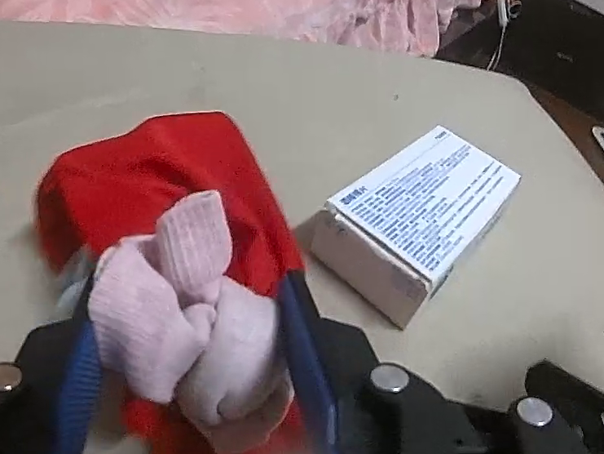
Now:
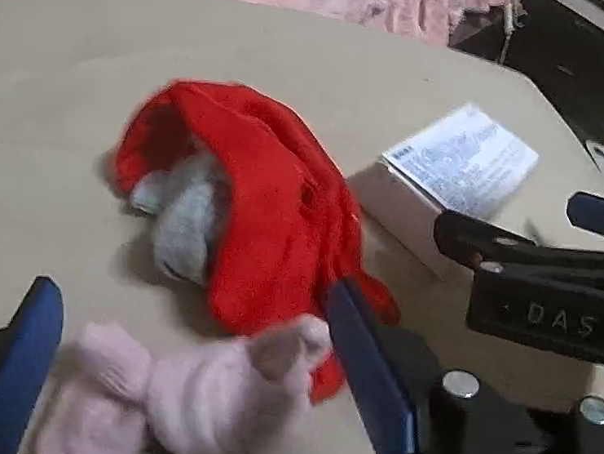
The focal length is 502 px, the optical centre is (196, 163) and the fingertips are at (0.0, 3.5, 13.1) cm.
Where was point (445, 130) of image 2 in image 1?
[406, 162]
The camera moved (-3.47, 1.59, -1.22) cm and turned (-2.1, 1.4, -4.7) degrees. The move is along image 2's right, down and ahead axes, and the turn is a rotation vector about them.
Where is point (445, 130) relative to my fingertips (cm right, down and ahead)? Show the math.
In image 1: (406, 162)
Lens distortion: too large to triangulate
Depth ~ 23.5 cm
Right of the camera ~ 12.8 cm
Down from the camera ~ -1.7 cm
Offset = (right, down, depth) - fingertips = (12.8, -1.7, 23.5) - (0.0, 3.5, 13.1) = (12.8, -5.2, 10.4) cm
If I closed now, would that point be between the fingertips? no
